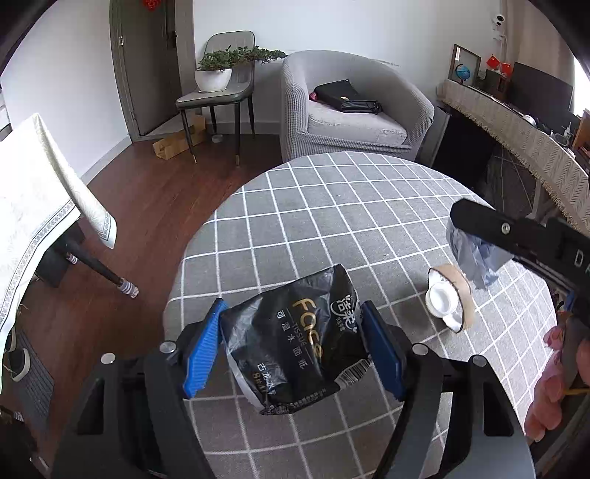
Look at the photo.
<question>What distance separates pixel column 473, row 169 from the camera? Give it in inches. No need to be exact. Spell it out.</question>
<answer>forty-six inches</answer>
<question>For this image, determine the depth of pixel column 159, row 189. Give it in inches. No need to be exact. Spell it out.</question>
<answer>forty-four inches</answer>
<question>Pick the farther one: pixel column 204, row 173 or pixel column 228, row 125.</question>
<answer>pixel column 228, row 125</answer>
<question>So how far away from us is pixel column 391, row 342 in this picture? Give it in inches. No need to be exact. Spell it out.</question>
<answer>three inches</answer>
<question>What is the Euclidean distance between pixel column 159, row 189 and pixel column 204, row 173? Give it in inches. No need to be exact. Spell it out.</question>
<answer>eleven inches</answer>
